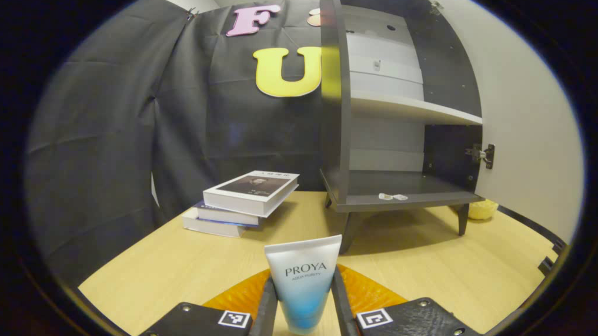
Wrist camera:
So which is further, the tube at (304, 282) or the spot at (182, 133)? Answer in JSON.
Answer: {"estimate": "spot at (182, 133)"}
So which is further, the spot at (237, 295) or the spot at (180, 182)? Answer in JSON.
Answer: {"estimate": "spot at (180, 182)"}
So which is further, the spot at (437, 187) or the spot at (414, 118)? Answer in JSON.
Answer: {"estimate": "spot at (414, 118)"}
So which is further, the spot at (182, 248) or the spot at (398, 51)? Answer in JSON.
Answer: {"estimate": "spot at (398, 51)"}
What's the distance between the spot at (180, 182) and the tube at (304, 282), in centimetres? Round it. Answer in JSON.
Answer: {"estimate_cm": 86}
